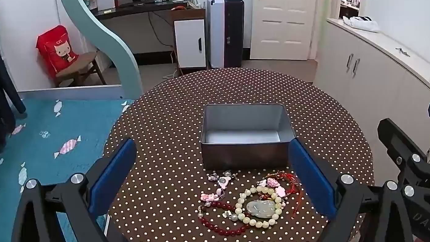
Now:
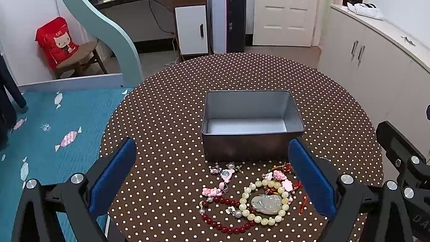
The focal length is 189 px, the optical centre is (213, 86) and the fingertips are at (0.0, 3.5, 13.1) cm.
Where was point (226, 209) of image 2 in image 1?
[223, 213]
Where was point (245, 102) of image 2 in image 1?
[241, 115]
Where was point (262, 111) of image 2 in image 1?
[257, 123]
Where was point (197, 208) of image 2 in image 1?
[196, 212]
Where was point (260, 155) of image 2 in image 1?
[255, 164]
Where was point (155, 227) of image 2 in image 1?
[155, 229]
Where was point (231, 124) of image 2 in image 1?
[228, 135]
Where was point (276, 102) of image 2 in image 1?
[270, 115]
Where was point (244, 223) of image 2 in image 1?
[239, 226]
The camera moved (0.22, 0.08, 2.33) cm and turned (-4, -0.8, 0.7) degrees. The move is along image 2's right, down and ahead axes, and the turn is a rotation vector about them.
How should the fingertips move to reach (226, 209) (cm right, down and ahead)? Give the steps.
Same point in image 1: (223, 213)
Lens distortion: too large to triangulate
Estimated depth: about 21.0 cm
Right of the camera: about 1.8 cm
Down from the camera: about 16.3 cm
From the fingertips = (right, down, depth) - fingertips = (1.8, 16.3, 21.0) - (0.0, 3.5, 13.1) = (1.8, 12.8, 7.9) cm
Is that point where the fingertips would close? no
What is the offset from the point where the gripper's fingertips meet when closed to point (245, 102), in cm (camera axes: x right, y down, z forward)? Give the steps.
Same point in image 1: (241, 115)
Lens distortion: small
Without the rotation = (241, 115) rotated by (4, 0.8, -0.7) degrees = (244, 101)
Parallax in x = 244 - 245 = -1 px, too small to triangulate
Estimated depth: about 32.2 cm
Right of the camera: about 5.5 cm
Down from the camera: about 2.9 cm
From the fingertips = (right, down, depth) - fingertips = (5.5, 2.9, 32.2) - (0.0, 3.5, 13.1) = (5.5, -0.6, 19.1) cm
Is that point where the fingertips would close? no
